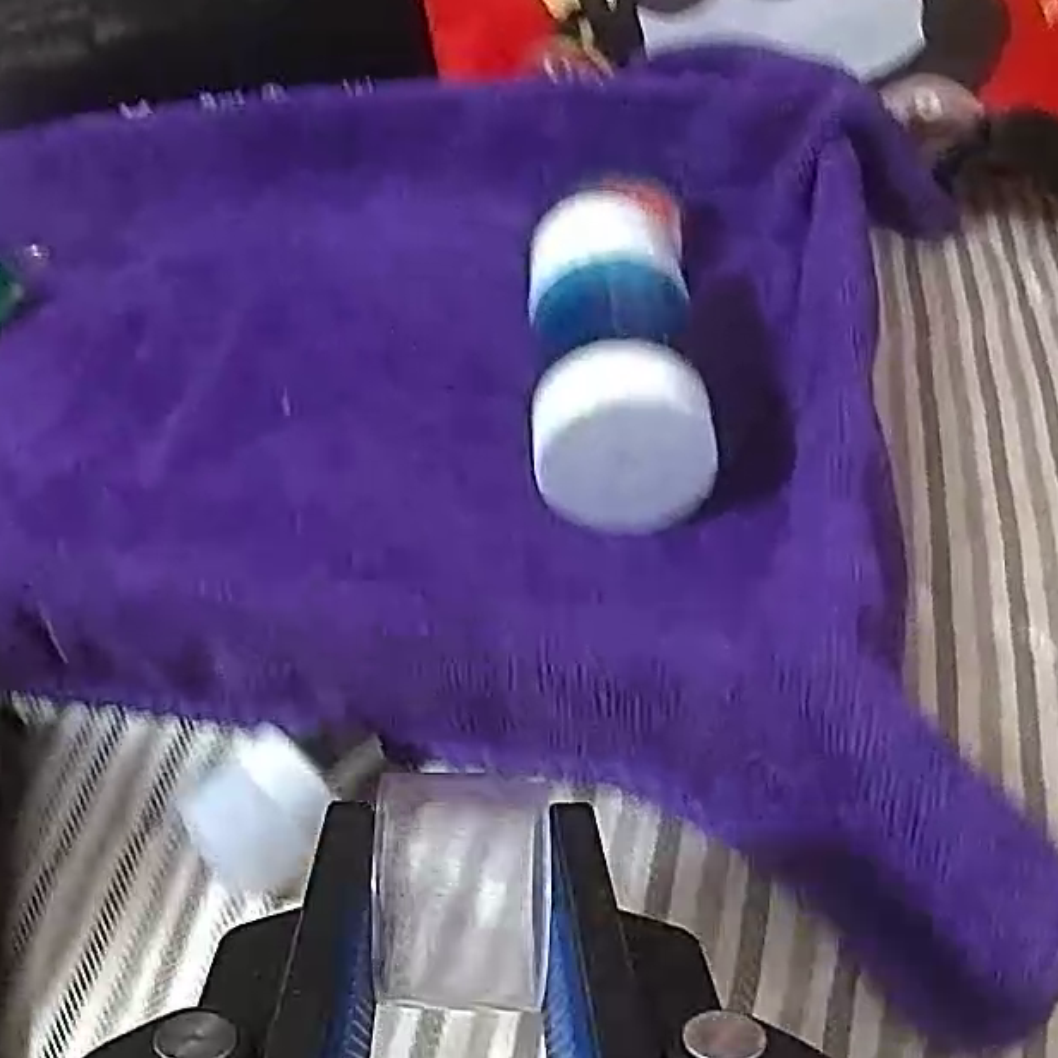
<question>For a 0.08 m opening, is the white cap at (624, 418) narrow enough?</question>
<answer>yes</answer>
